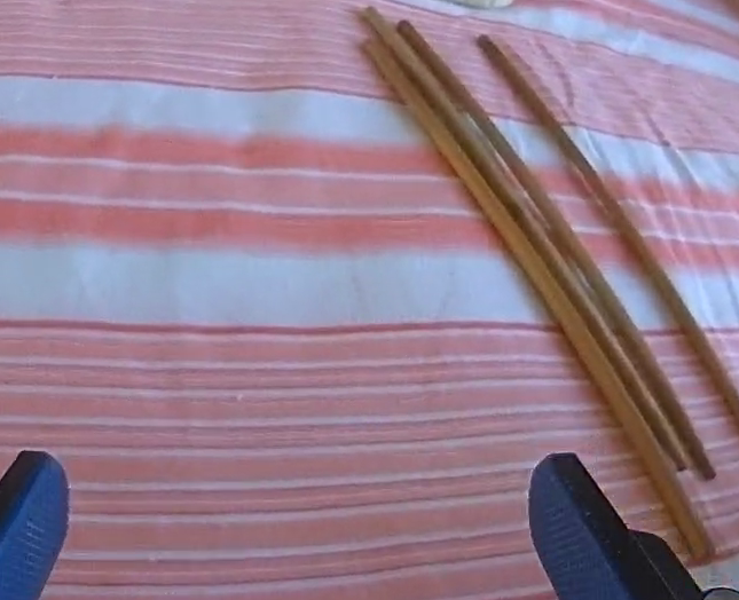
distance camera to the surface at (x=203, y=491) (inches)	6.1
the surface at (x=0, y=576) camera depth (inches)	3.1
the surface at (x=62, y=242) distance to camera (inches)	7.3
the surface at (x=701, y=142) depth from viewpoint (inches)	13.3
